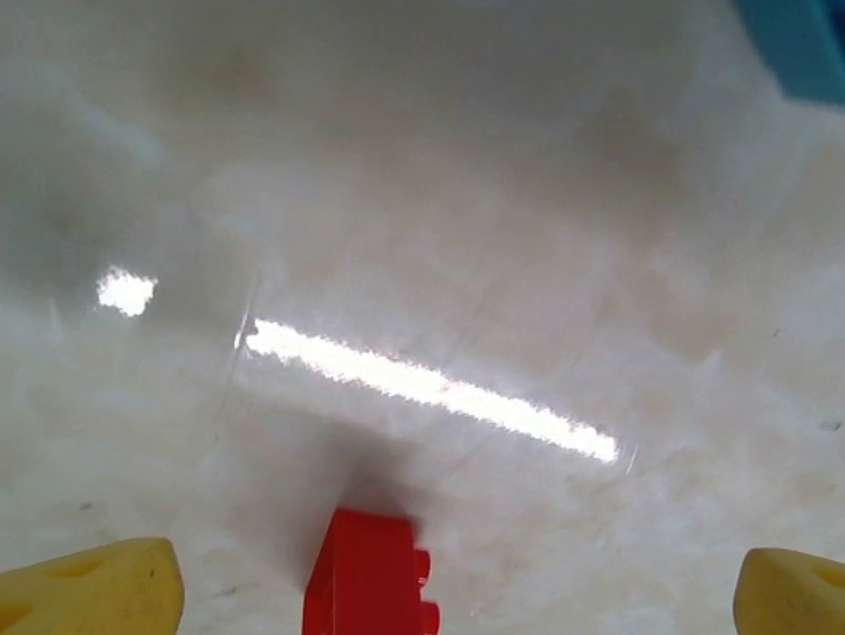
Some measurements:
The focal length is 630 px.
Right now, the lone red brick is 42 mm from the gripper tips.
